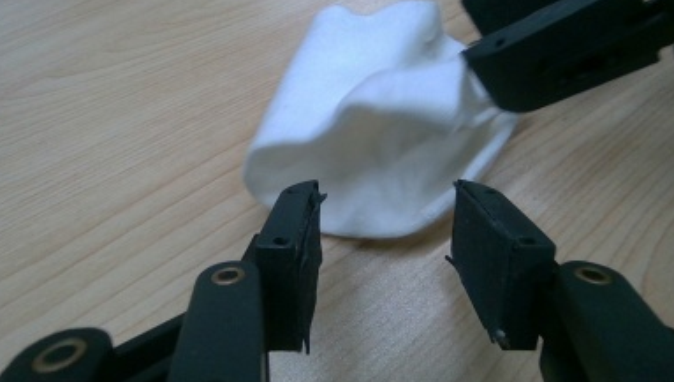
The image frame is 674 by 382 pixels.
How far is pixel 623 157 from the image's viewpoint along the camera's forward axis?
0.127 metres

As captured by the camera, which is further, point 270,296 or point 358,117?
point 358,117

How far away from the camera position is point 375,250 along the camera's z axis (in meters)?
0.122

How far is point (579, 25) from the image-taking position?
0.281ft

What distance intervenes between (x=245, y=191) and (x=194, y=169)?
2.5 centimetres

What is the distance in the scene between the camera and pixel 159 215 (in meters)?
0.140

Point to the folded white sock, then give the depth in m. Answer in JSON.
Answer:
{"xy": [389, 127], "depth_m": 0.107}

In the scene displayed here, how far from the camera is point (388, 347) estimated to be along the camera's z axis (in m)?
0.107

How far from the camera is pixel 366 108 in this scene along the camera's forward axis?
0.338 feet

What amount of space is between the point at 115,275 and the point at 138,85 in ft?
0.311

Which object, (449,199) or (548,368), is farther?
(449,199)

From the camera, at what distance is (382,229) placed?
11.9 cm

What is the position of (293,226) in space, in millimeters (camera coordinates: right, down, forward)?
(-9, 7, 76)

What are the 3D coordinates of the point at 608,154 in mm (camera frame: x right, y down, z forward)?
(94, -13, 129)

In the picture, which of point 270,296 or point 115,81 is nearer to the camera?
point 270,296

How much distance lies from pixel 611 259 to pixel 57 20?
28.9 centimetres

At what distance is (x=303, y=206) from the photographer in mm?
83

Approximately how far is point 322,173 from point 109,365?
0.062 metres
